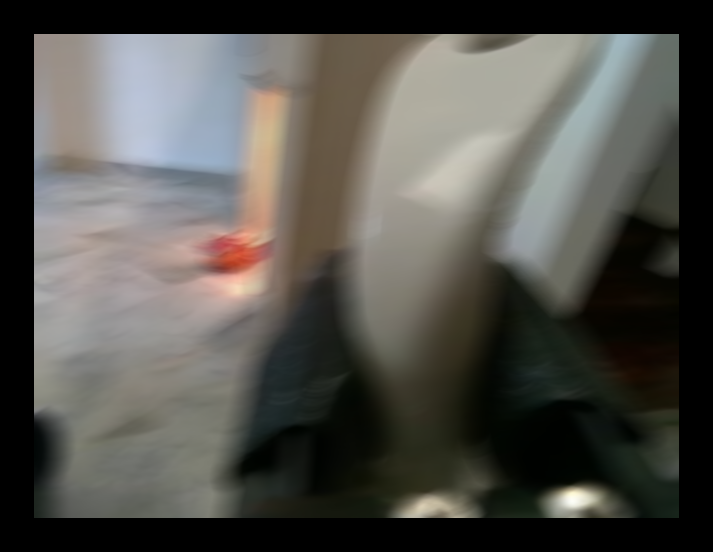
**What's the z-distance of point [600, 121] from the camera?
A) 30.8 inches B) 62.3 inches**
A

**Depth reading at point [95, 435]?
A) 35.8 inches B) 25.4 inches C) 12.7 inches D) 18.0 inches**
A

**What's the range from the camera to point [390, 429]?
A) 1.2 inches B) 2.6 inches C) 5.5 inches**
B

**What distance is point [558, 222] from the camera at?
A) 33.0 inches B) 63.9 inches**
A

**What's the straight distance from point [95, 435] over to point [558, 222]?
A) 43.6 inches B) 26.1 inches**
A

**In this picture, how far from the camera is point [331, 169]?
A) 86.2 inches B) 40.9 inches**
B

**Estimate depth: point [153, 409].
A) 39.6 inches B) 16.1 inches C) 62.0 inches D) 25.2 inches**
A

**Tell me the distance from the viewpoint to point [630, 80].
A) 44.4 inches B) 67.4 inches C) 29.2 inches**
C

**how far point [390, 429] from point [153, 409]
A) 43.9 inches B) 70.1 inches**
A

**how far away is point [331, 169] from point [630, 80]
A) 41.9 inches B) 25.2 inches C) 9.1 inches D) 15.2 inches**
B

